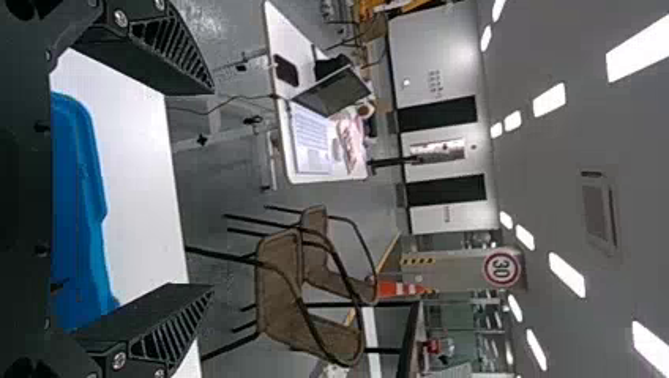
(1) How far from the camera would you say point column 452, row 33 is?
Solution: 9175 mm
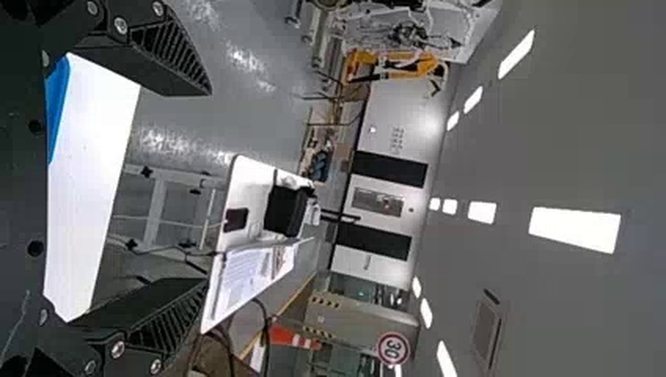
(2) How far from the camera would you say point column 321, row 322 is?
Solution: 7846 mm
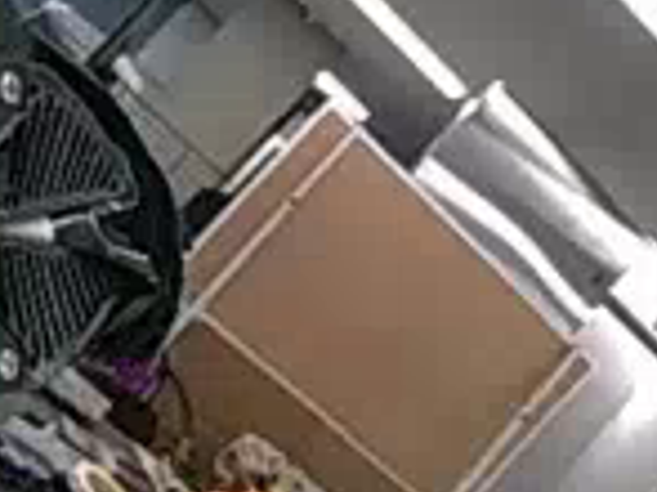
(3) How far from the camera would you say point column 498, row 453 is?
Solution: 3677 mm
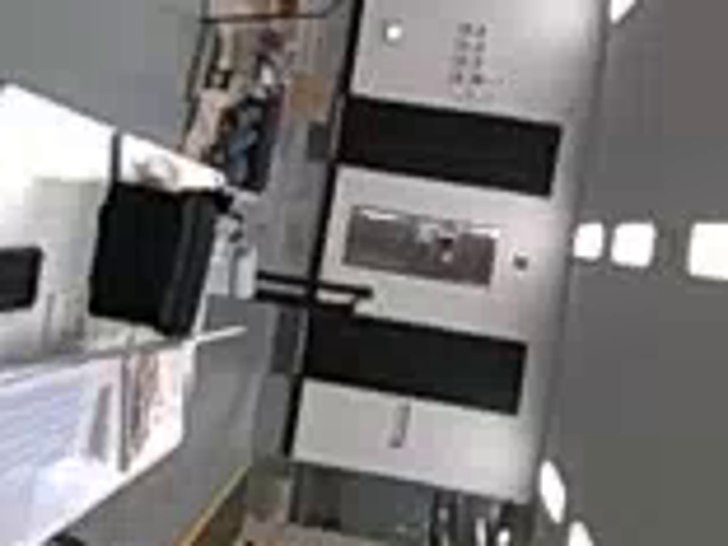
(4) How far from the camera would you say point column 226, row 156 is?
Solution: 5201 mm
